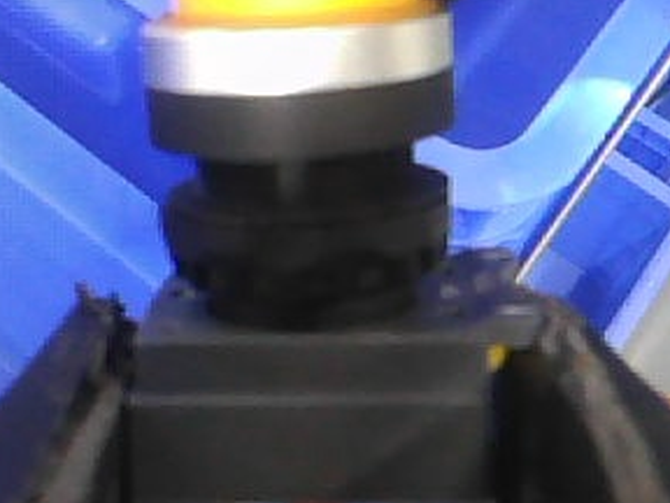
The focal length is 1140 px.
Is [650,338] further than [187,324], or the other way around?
[650,338]

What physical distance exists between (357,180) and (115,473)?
0.111 feet

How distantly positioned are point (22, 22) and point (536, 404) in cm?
23.8

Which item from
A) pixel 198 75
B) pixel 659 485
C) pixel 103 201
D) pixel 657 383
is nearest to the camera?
pixel 659 485

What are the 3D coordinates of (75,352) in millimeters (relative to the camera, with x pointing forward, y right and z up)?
(100, -22, -9)

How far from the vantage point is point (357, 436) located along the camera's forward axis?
104 millimetres

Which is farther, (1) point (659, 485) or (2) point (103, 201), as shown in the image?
(2) point (103, 201)

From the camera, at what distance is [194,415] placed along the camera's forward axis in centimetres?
10.3

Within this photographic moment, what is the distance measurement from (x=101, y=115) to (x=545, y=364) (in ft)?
0.787

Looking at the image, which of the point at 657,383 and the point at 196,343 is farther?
the point at 657,383

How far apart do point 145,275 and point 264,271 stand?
0.457 ft

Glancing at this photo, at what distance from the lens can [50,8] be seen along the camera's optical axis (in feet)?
0.952

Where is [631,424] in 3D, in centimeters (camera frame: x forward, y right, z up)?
(8.9, 2.2, -1.3)

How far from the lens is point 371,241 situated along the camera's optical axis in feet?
0.347

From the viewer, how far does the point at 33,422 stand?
89mm

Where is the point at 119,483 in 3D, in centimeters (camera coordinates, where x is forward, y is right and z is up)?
(10.1, -1.8, -2.0)

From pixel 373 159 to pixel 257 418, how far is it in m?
0.026

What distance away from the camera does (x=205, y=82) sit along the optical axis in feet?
0.336

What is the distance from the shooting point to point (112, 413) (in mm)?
95

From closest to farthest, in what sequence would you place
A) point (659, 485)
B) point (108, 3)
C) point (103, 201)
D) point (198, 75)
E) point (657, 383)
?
1. point (659, 485)
2. point (198, 75)
3. point (103, 201)
4. point (108, 3)
5. point (657, 383)

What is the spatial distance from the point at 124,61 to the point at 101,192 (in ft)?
0.188

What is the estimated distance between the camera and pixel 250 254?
4.16 inches

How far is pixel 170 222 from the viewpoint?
111 millimetres
